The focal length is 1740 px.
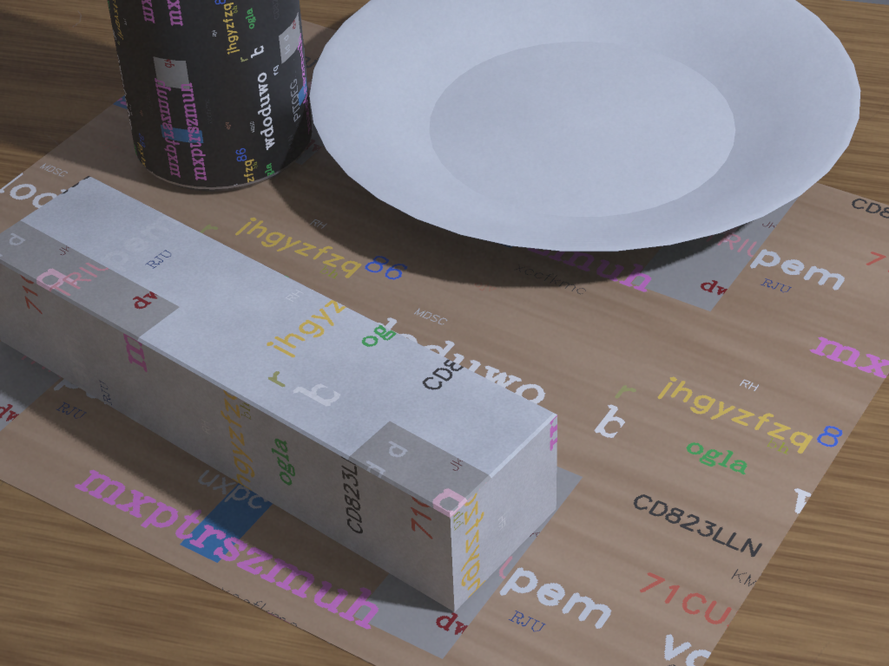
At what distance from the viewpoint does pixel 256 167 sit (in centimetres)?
62.2

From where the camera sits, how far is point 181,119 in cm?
60.5

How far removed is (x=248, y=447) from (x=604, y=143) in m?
0.204

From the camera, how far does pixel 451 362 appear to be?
49.8 centimetres

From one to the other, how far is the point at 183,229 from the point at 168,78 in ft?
0.237

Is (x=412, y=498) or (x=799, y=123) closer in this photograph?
(x=412, y=498)

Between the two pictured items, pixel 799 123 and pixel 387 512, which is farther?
pixel 799 123

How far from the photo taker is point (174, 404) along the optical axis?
51.8 centimetres

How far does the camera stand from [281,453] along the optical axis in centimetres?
49.3

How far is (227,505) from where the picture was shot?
51.4 centimetres

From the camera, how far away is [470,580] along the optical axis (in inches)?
18.89

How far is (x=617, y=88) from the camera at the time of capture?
0.663 metres

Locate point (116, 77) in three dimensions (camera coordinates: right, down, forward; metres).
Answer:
(-0.130, -0.101, 0.689)

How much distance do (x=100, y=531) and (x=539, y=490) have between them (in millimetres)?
129

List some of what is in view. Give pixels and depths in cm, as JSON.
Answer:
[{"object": "box", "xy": [281, 388], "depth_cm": 49.2}]

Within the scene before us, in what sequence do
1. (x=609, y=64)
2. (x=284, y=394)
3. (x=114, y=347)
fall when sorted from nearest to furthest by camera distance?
1. (x=284, y=394)
2. (x=114, y=347)
3. (x=609, y=64)

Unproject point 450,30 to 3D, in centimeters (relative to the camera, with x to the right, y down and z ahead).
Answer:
(0.2, -11.9, 68.5)

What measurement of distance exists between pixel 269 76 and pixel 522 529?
0.199 metres
